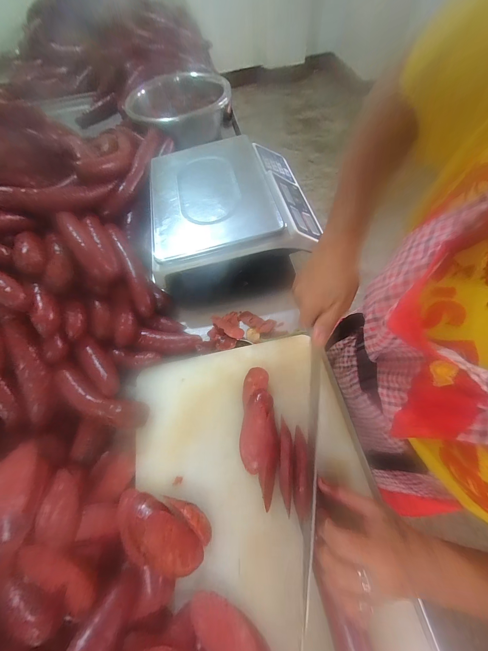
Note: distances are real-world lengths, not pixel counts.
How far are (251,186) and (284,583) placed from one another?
1.871ft

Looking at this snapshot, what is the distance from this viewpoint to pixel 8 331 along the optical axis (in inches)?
12.51

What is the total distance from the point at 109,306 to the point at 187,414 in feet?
0.743

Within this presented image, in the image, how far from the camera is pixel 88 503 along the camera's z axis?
291mm

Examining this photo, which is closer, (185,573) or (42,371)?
(185,573)

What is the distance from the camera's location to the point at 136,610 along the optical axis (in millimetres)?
246

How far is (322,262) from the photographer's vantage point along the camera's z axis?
0.960 ft

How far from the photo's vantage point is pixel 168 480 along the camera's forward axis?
12.35 inches

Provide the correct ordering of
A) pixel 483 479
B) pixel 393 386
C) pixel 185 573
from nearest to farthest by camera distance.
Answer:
pixel 483 479
pixel 393 386
pixel 185 573

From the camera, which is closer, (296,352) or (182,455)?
(182,455)

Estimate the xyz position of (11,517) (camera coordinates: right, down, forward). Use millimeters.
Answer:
(-252, 209, 256)

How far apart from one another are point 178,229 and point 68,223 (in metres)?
0.174

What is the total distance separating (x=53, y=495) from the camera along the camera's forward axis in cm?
28.2

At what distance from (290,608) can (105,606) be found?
0.622 ft

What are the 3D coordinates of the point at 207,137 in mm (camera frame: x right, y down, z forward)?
(-109, -557, 700)

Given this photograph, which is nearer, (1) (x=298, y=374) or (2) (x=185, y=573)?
(2) (x=185, y=573)

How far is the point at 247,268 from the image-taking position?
1.627 feet

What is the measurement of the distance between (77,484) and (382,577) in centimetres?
34.7

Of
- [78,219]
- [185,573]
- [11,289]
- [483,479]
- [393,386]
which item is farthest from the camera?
[78,219]

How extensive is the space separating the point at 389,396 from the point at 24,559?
1.344ft

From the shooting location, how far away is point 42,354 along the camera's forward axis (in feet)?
1.103

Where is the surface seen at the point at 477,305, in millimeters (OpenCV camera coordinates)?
(160, -14, 162)

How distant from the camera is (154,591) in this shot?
10.18 inches
